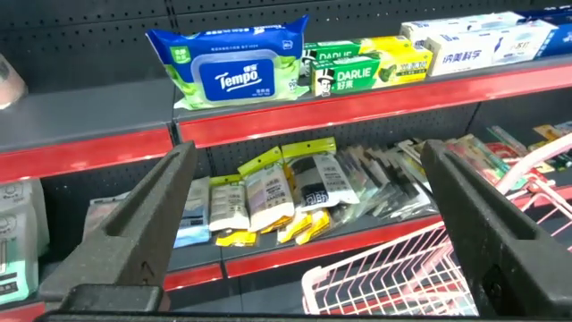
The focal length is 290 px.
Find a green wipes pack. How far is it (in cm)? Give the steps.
Pixel: (231, 66)
Opposite edges: (167, 69), (299, 58)
Span in the image = sqrt((299 - 167)^2 + (69 - 58)^2) = 132 px
True span: about 17.5 cm
Distance from the camera = focal length * true span / span in the image = 290 * 17.5 / 132 = 38.4 cm
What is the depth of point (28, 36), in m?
0.536
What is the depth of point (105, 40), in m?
0.572
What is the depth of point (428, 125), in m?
0.993
